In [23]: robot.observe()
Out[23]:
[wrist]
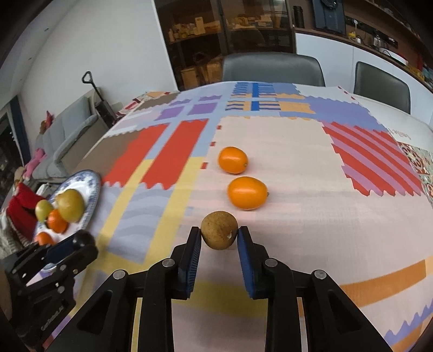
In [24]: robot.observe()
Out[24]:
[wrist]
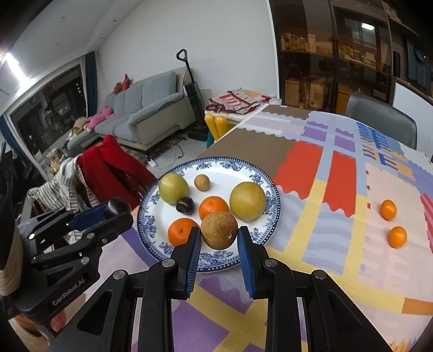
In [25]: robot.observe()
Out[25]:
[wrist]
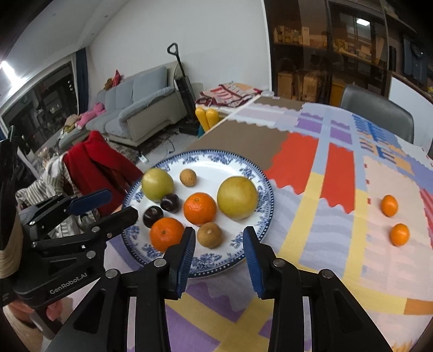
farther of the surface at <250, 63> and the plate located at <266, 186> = surface at <250, 63>
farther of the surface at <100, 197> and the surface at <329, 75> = surface at <329, 75>
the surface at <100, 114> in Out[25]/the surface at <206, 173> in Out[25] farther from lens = surface at <100, 114> in Out[25]
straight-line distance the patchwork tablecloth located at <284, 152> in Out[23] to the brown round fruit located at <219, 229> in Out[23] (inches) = 6
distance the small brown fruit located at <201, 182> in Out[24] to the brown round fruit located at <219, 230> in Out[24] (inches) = 6
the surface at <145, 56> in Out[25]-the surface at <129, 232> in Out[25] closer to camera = surface at <129, 232> in Out[25]
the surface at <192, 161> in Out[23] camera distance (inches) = 9
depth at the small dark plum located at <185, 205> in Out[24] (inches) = 9
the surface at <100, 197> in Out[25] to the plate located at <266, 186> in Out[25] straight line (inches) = 8
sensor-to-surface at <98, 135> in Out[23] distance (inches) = 61
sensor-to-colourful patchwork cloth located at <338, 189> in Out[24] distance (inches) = 9
